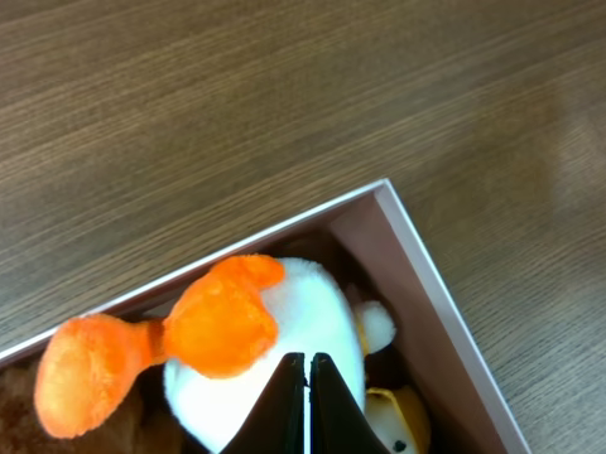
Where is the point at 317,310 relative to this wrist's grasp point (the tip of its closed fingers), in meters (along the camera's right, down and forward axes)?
(0.004, -0.004, 0.050)

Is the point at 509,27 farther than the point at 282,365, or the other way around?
the point at 509,27

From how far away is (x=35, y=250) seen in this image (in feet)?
0.659

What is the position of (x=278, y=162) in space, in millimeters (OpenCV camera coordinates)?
(-13, -36, 227)

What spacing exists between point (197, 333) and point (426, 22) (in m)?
0.236

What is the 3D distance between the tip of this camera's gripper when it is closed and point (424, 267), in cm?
5.9

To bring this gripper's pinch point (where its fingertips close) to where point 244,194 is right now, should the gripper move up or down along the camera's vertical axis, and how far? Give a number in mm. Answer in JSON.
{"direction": "up", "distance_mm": 51}

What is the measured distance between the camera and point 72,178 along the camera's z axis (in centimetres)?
20.9

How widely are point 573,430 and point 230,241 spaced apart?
0.220 meters

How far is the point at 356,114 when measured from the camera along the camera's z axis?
9.38 inches

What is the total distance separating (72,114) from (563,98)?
11.63 inches

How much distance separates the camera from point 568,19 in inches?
10.79

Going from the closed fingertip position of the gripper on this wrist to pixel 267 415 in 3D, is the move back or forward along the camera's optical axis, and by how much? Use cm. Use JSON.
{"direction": "back", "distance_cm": 3.1}

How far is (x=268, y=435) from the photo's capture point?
2.32 inches

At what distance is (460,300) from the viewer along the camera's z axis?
22.9 cm

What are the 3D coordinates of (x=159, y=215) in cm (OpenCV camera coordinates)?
(-7.4, -0.6, 21.2)

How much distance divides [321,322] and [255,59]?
0.161 meters

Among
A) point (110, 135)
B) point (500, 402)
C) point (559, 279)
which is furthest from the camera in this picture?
point (559, 279)

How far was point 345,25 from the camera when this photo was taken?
0.247m

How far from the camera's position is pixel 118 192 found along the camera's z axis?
0.211 metres

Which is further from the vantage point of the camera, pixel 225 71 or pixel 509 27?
pixel 509 27

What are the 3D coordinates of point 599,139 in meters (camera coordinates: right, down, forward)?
(0.194, -0.057, 0.262)

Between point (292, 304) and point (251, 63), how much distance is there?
0.152 metres

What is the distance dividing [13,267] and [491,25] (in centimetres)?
31.0

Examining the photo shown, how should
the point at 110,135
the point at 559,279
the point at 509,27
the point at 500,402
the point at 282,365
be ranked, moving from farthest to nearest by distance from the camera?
1. the point at 509,27
2. the point at 559,279
3. the point at 110,135
4. the point at 500,402
5. the point at 282,365

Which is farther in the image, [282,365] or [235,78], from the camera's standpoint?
[235,78]

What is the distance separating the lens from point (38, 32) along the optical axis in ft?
0.717
